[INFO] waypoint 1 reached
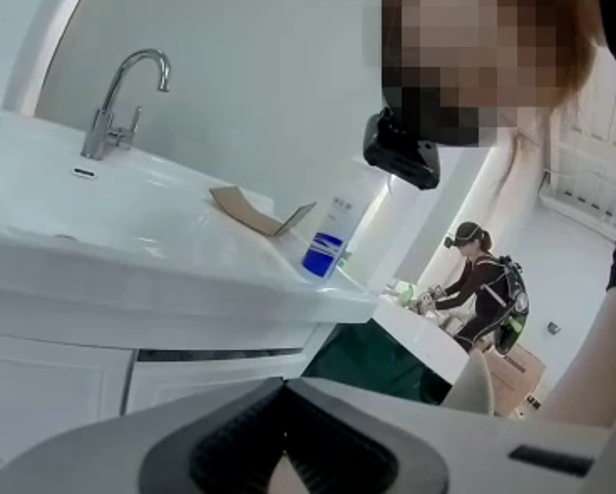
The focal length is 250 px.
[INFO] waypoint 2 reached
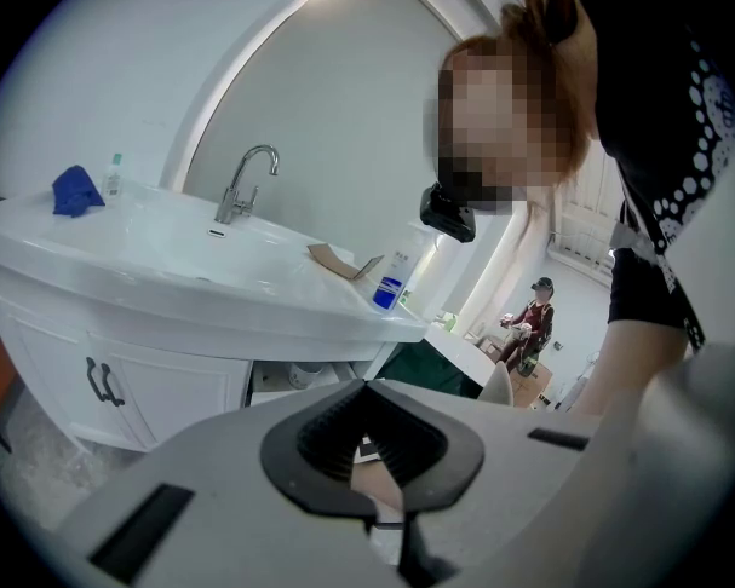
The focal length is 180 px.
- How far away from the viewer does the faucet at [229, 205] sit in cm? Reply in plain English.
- The range from the camera to the faucet at [229, 205] is 43.2cm.
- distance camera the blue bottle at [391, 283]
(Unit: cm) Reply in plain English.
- From the look of it, the blue bottle at [391, 283] is 42.8cm from the camera.
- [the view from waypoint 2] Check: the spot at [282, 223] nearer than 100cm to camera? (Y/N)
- Y
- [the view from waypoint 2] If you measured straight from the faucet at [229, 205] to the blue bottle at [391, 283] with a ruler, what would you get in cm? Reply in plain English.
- A straight line from the faucet at [229, 205] to the blue bottle at [391, 283] would be 52.4cm long.
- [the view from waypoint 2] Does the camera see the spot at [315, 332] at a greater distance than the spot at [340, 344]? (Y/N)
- N
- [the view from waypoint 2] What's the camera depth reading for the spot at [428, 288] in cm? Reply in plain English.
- The spot at [428, 288] has a depth from the camera of 142.5cm.
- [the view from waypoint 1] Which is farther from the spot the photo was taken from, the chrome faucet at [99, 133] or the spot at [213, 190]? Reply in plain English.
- Between the chrome faucet at [99, 133] and the spot at [213, 190], the greater distance from the camera belongs to the spot at [213, 190].
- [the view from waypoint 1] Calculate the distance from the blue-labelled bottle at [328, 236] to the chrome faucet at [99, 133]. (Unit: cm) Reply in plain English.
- Straight-line distance, the blue-labelled bottle at [328, 236] to the chrome faucet at [99, 133]: 52.4cm.
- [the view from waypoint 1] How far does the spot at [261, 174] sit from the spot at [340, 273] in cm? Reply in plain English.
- The distance separating the spot at [340, 273] and the spot at [261, 174] is roughly 60.7cm.
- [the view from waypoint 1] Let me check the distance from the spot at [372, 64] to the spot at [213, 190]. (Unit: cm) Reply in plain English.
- The distance of the spot at [372, 64] from the spot at [213, 190] is about 93.2cm.
